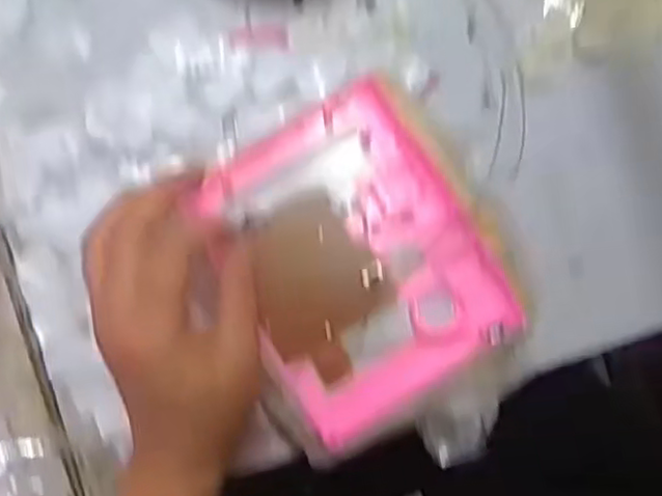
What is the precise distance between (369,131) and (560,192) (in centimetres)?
13.2

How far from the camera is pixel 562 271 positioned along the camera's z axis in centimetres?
43.3

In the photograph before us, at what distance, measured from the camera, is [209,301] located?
0.32 m

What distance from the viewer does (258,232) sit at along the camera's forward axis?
0.39 m

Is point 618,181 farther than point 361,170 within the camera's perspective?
Yes

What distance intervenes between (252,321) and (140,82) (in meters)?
0.17

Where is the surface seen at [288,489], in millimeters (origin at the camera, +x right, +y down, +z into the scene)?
(-28, 162, 467)

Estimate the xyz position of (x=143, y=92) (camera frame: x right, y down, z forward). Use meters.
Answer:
(-0.112, -0.093, 0.417)

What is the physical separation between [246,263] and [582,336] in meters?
0.22

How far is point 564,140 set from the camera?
438mm

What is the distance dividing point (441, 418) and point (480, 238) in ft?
0.35

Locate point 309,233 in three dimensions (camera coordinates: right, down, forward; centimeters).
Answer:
(-1.2, -0.8, 39.0)

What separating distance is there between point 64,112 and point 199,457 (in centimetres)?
22.4

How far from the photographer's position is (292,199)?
392 millimetres

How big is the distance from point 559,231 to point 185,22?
26.4cm

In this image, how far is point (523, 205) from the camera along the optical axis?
0.44m

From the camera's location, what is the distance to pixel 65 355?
413 mm

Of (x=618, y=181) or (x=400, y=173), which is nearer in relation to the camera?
(x=400, y=173)

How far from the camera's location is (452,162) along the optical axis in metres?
0.40

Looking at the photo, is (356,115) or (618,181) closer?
(356,115)

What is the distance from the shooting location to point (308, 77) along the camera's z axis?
419mm
